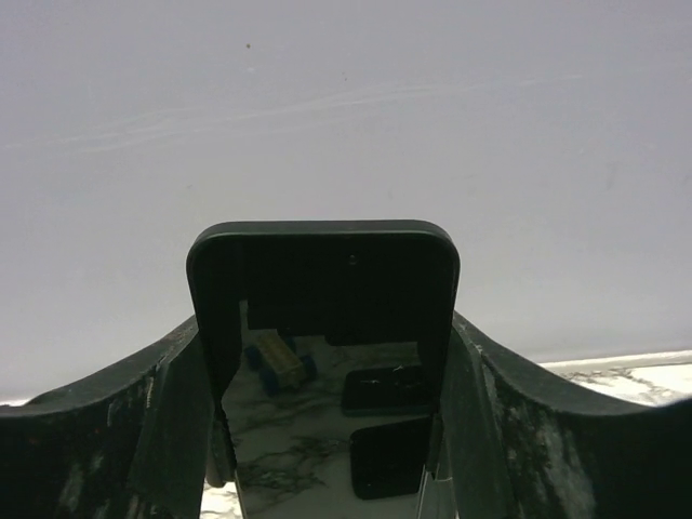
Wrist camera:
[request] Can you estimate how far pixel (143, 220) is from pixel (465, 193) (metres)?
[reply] 0.204 metres
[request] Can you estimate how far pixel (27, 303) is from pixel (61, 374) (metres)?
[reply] 0.094 metres
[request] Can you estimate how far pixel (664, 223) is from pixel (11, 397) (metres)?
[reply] 0.567 metres
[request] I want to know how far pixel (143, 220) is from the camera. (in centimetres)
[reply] 27.0 centimetres
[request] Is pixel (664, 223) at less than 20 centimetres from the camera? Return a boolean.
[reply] false
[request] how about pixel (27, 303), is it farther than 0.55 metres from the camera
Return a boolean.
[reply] false
